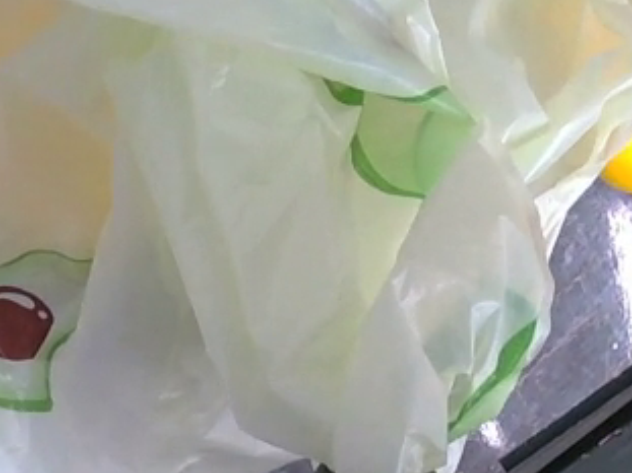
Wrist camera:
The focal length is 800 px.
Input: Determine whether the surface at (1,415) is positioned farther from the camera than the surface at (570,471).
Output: no
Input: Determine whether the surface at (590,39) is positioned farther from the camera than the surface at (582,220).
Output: no
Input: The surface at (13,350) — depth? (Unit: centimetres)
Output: around 23.2cm
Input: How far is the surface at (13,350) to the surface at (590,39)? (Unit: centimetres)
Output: around 17.5cm
